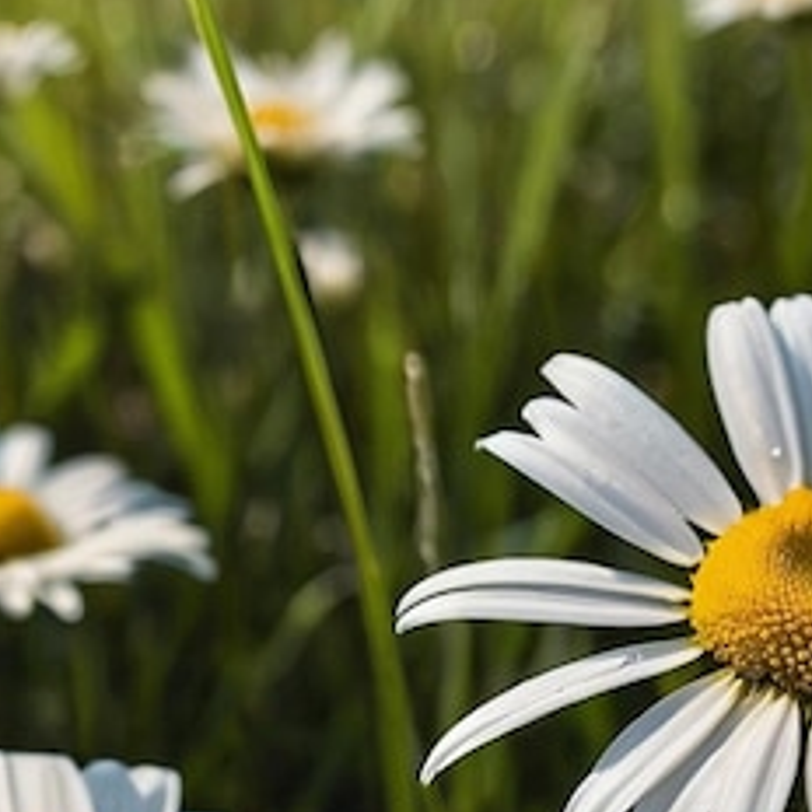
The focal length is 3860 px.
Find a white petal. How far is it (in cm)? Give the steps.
Position in the image: (540, 596)
Opposite edges: (404, 593), (680, 596)
Apparent span = √((680 - 404)² + (596 - 593)²) = 276 px
Real span ≈ 1.5 cm
Distance from the camera = focal length × real span / apparent span = 3860 × 1.5 / 276 = 21.0 cm
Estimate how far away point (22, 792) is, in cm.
21.5
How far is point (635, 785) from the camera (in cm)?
19.4
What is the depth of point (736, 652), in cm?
19.9
